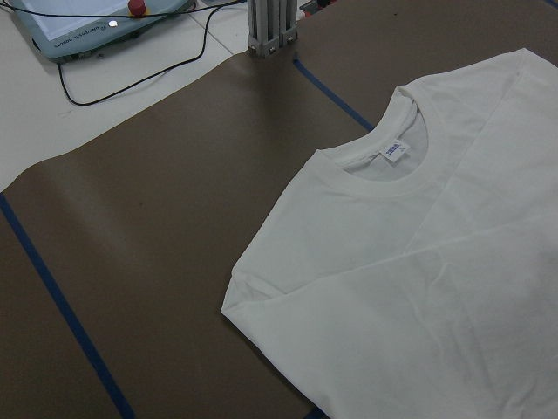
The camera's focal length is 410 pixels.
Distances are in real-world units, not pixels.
Input: How far does pixel <505, 376> sit from pixel <78, 127>? Reply in plain English.
Output: Estimated: 65.6 cm.
Input: Could you tell me how far apart pixel <483, 42> and pixel <295, 136> really are? Reply in plain English.
Output: Just about 32.3 cm.
Input: Distance of pixel <34, 285> from the lens? Reply in plain English.
Output: 41.3 cm, roughly.
Input: depth from camera for pixel <483, 42>
Reply in plain English.
Output: Roughly 58.2 cm.
Input: How far from the camera would you say pixel <349, 273> is? Reply in plain English.
Output: Looks like 41.8 cm.
Input: Please report the distance between the lens and pixel <485, 395>. Reply in plain English.
Output: It's about 36.2 cm away.
Input: Which is farther away in this picture, pixel <78, 127> or pixel <295, 136>? Reply in plain English.
Output: Pixel <78, 127> is more distant.
